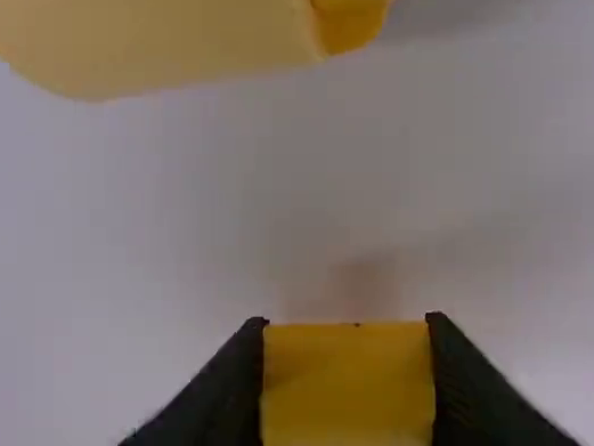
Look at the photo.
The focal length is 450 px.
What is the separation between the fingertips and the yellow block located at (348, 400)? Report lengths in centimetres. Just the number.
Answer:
1.8
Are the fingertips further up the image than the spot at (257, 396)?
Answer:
yes
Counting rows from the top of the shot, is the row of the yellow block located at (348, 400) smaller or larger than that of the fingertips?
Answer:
larger
